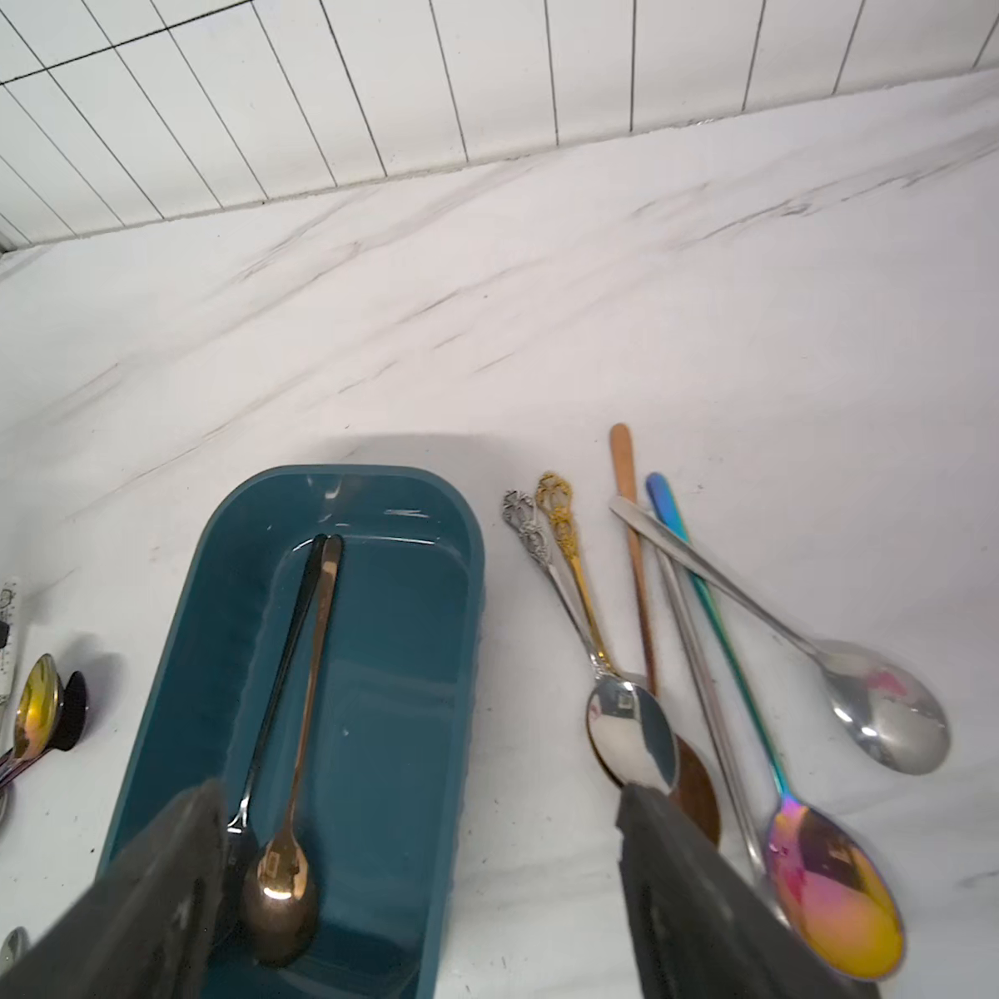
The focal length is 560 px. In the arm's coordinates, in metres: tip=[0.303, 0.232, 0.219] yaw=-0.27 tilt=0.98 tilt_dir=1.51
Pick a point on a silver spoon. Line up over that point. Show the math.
Silver spoon: at (887, 709)
Going straight down, the gripper lands at: (551, 819)
Gap right in the picture ≈ 0.149 m
Gap up in the picture ≈ 0.040 m
Picture right, in the arm's axes = (cos(yaw), sin(yaw)) = (cos(-0.27), sin(-0.27)) = (0.964, -0.267)
Picture up, in the arm's axes = (-sin(yaw), cos(yaw)) = (0.267, 0.964)
Move = gap right · picture right + gap up · picture up = 0.149 · (0.964, -0.267) + 0.040 · (0.267, 0.964) = (0.154, -0.001) m
Goal = tip + move = (0.303, 0.232) + (0.154, -0.001) = (0.457, 0.231) m
Distance to move = √(0.154² + (-0.001)²) = 0.154 m
Lined up before moving (within 0.02 m)? 0.154 ≥ 0.02, so no
